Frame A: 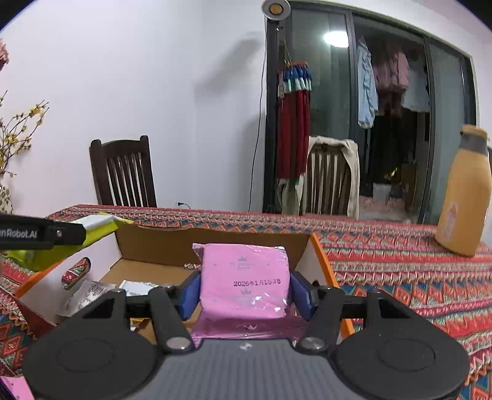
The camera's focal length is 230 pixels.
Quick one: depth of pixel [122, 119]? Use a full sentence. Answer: The depth of pixel [122, 119] is 88.8 centimetres.
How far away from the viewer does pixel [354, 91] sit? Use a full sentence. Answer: The distance between the lens and pixel [354, 91] is 160.5 centimetres.
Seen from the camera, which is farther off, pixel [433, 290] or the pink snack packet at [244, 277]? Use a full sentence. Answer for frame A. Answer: Between pixel [433, 290] and the pink snack packet at [244, 277], the object deeper in the scene is pixel [433, 290].
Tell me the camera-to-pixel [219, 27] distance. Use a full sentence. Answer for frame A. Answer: Along the camera's viewing axis, pixel [219, 27] is 143.3 centimetres out.
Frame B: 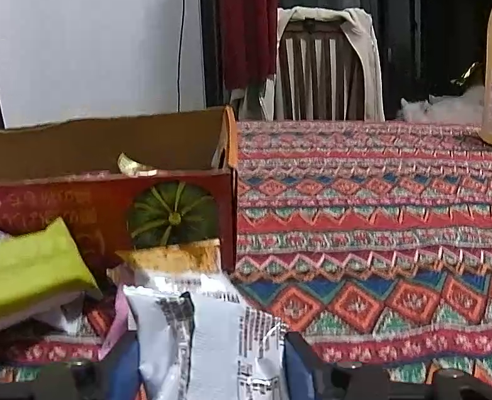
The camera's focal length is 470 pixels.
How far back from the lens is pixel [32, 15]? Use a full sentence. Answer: Pixel [32, 15] is at a depth of 155.0 centimetres.
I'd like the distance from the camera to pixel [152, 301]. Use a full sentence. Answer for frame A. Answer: Relative to the camera, pixel [152, 301] sits at a depth of 8.0 centimetres.
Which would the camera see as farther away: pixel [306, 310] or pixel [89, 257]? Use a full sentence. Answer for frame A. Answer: Looking at pixel [306, 310] and pixel [89, 257], the one further back is pixel [89, 257].
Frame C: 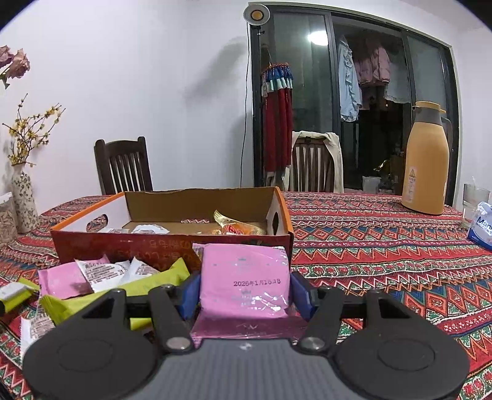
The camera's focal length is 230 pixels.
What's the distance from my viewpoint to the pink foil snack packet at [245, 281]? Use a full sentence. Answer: In this image, the depth of the pink foil snack packet at [245, 281] is roughly 12.4 centimetres.
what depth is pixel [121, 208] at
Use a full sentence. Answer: Seen from the camera, pixel [121, 208] lies at a depth of 43.5 centimetres.
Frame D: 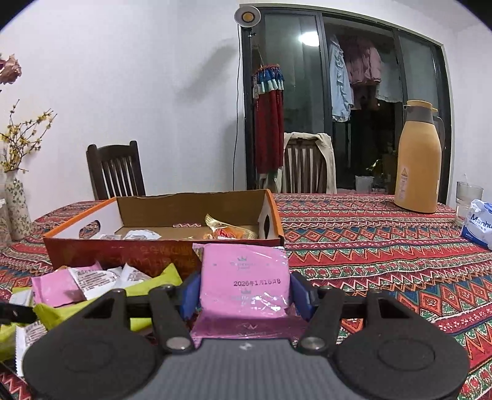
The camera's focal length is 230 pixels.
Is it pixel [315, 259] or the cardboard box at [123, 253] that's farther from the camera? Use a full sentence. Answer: Of the pair pixel [315, 259] and the cardboard box at [123, 253], the one farther out is pixel [315, 259].
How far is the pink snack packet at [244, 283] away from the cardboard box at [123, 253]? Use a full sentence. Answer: Measured point to point, the pink snack packet at [244, 283] and the cardboard box at [123, 253] are 16.8 centimetres apart.
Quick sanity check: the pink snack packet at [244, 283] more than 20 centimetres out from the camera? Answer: No
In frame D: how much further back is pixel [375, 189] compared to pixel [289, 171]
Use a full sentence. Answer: Pixel [375, 189] is more remote from the camera than pixel [289, 171] by 180.6 centimetres.
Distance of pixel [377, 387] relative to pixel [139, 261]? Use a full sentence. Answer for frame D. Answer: Going straight from pixel [139, 261] to pixel [377, 387] covers 24.2 centimetres.
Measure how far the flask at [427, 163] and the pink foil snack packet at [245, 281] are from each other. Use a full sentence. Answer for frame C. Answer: Between the flask at [427, 163] and the pink foil snack packet at [245, 281], the distance is 60.8 centimetres.
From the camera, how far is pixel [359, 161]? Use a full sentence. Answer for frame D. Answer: Pixel [359, 161] has a depth from the camera of 337.7 centimetres.
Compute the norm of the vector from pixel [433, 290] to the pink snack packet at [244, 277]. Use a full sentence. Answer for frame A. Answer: Taking depth into account, pixel [433, 290] and the pink snack packet at [244, 277] are 35.0 centimetres apart.
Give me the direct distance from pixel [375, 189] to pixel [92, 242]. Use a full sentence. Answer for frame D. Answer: A string stretched from pixel [375, 189] to pixel [92, 242] would measure 403.1 centimetres.
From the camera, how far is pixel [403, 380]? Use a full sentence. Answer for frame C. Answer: Pixel [403, 380] has a depth from the camera of 3.4 centimetres.
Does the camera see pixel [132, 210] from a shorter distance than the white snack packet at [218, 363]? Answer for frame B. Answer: No
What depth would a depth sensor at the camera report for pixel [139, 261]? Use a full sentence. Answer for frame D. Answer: Pixel [139, 261] sits 22.8 centimetres from the camera.
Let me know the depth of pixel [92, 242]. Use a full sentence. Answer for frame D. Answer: The depth of pixel [92, 242] is 22.2 centimetres.
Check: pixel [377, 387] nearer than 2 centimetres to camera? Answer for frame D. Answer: No
